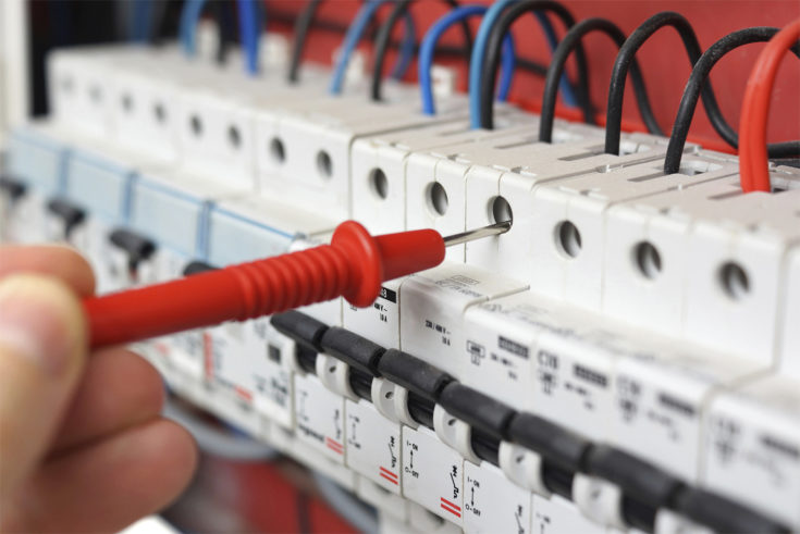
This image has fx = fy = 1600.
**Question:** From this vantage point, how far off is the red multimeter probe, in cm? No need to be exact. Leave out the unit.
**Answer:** 35

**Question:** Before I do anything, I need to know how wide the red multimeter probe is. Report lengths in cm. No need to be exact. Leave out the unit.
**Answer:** 1

